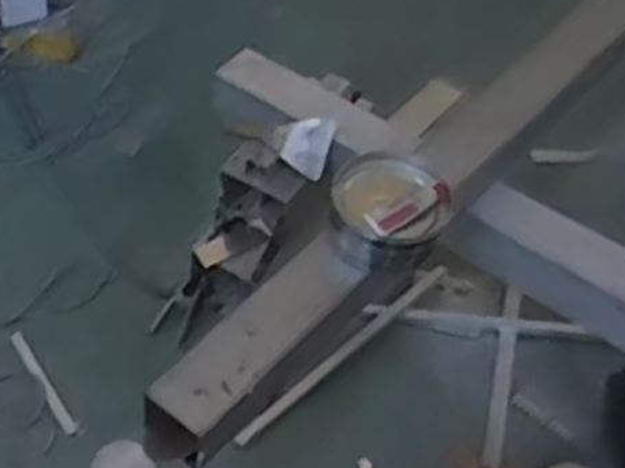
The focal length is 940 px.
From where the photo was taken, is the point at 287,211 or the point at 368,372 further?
the point at 368,372

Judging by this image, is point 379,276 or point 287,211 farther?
point 379,276

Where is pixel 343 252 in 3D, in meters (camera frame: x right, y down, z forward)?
(0.046, 0.029, 1.474)

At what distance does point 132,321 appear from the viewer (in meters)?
2.042

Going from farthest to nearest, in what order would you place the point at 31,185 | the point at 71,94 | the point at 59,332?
the point at 71,94 > the point at 31,185 > the point at 59,332

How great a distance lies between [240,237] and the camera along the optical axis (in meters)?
2.009

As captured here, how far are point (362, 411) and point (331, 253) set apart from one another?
0.633 meters

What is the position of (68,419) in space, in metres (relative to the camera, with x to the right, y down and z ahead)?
(-0.486, 0.373, 1.826)

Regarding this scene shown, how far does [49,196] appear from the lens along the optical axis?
7.239ft

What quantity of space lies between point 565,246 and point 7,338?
1109mm

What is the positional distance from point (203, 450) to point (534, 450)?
2.746ft

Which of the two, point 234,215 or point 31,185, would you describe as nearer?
point 234,215

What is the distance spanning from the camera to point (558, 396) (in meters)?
2.017

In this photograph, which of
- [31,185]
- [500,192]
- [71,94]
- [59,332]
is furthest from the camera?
[71,94]

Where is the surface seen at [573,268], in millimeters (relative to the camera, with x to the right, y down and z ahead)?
(431, 59, 1664)

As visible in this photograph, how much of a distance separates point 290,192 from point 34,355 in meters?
0.626

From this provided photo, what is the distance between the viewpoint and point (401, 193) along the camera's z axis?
4.738ft

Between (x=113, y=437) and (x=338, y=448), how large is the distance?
0.462 metres

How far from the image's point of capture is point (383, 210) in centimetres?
141.5

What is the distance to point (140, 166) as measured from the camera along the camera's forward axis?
8.630 feet

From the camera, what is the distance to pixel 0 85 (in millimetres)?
2452

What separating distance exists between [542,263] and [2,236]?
121.1 centimetres

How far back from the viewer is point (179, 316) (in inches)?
81.28
